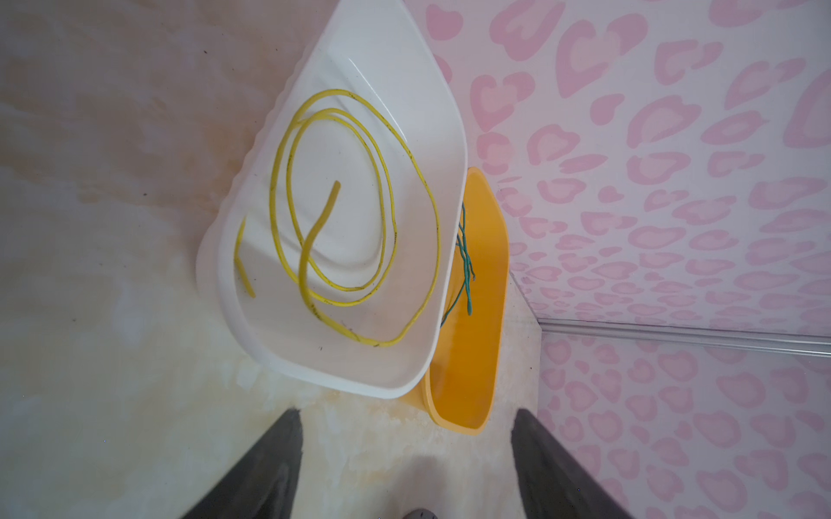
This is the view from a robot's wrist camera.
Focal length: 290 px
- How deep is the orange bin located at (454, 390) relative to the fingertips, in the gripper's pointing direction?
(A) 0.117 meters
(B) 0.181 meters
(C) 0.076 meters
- B
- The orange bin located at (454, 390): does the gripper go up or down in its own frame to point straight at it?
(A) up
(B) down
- B
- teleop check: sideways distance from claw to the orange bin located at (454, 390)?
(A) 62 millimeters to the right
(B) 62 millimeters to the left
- A
